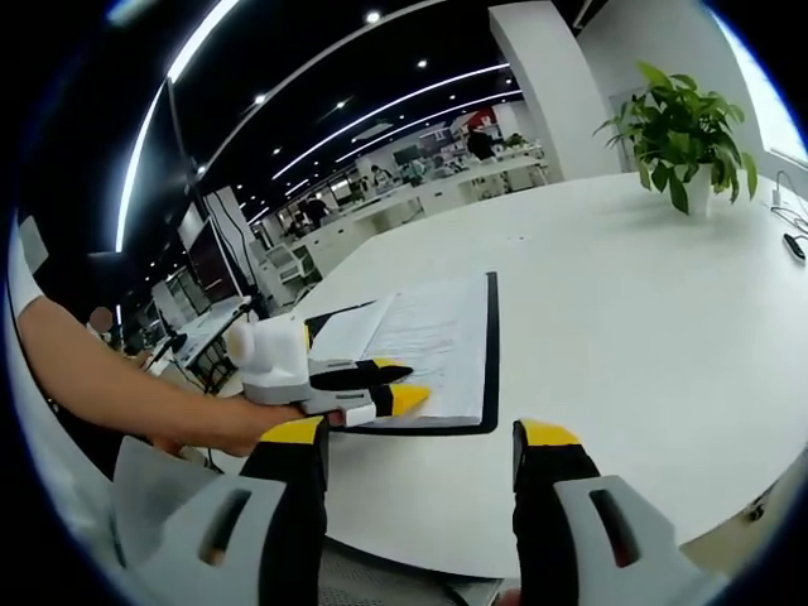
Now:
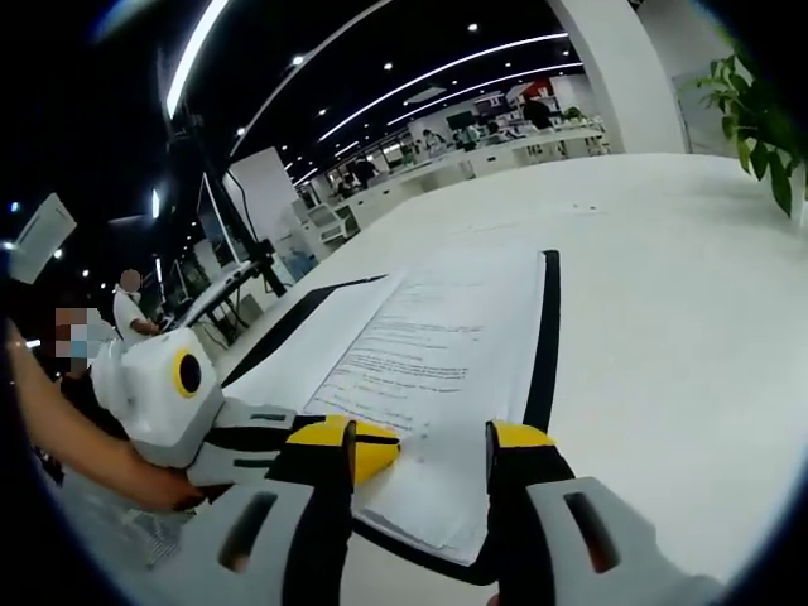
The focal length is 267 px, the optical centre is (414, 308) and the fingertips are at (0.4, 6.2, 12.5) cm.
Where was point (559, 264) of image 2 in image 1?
[497, 283]
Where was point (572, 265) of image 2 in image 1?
[509, 288]
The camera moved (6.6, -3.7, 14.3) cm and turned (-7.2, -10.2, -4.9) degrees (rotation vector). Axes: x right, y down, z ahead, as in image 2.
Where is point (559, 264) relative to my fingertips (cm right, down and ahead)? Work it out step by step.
Same point in image 1: (497, 283)
Lens distortion: too large to triangulate
Depth ~ 25.6 cm
Right of the camera ~ 15.7 cm
Down from the camera ~ -4.8 cm
From the fingertips = (right, down, depth) - fingertips = (15.7, -4.8, 25.6) - (0.4, 6.2, 12.5) = (15.3, -11.0, 13.1) cm
Is that point where the fingertips would close? no
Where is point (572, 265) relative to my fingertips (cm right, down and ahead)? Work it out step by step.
Same point in image 1: (509, 288)
Lens distortion: too large to triangulate
Depth ~ 24.4 cm
Right of the camera ~ 16.6 cm
Down from the camera ~ -4.6 cm
From the fingertips = (right, down, depth) - fingertips = (16.6, -4.6, 24.4) - (0.4, 6.2, 12.5) = (16.2, -10.8, 11.9) cm
Is that point where the fingertips would close? no
